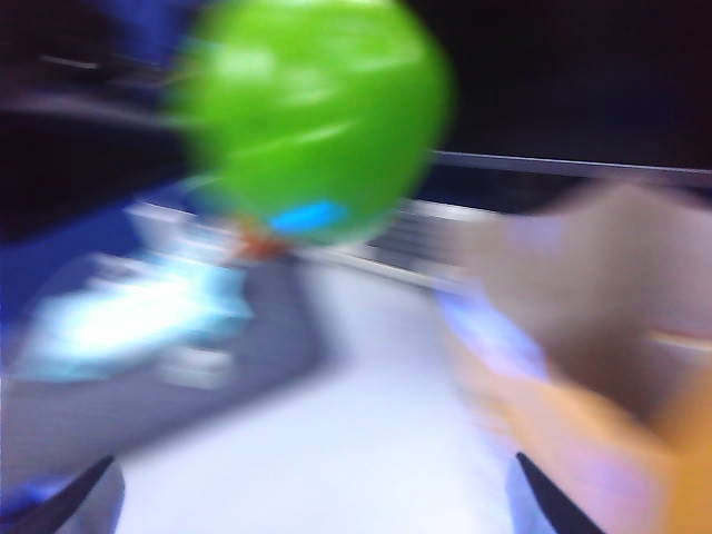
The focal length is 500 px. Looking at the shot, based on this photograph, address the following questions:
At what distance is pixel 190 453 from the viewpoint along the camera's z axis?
51.2cm

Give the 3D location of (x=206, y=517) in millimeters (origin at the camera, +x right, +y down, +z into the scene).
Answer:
(-138, 224, 451)

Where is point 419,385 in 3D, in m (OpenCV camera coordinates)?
(0.060, 0.124, 0.523)

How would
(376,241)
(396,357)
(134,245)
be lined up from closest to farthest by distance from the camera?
1. (396,357)
2. (376,241)
3. (134,245)

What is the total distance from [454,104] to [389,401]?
0.305 meters

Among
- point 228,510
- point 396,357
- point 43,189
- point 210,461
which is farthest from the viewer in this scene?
point 396,357

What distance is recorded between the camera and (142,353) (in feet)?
2.016

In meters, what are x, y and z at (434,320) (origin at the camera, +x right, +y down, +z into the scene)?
(0.085, 0.066, 0.598)

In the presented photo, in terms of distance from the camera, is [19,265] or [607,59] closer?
[607,59]

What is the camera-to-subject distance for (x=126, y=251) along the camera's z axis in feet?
2.643

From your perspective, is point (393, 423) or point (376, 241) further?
point (376, 241)

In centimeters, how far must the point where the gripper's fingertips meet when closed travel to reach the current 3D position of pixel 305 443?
42.4

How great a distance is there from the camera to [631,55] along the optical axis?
0.388m

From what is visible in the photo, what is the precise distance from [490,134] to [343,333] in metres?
0.283

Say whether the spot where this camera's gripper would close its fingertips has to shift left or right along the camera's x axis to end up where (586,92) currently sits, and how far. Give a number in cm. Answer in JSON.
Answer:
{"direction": "right", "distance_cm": 19.6}

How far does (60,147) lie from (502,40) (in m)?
0.390

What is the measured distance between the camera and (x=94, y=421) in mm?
542

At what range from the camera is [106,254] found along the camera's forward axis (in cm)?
79.5

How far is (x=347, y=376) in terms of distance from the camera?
554 mm

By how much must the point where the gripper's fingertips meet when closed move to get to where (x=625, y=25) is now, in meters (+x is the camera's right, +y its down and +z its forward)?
(0.205, -0.216, 0.283)

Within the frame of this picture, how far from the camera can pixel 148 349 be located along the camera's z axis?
2.017 ft

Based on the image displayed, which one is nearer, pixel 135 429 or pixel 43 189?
pixel 43 189

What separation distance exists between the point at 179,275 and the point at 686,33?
23.66 inches

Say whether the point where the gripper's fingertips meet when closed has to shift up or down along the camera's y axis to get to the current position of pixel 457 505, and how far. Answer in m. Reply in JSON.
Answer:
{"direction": "down", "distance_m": 0.158}

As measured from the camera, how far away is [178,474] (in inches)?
19.46

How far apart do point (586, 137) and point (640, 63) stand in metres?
0.073

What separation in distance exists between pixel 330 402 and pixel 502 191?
341 mm
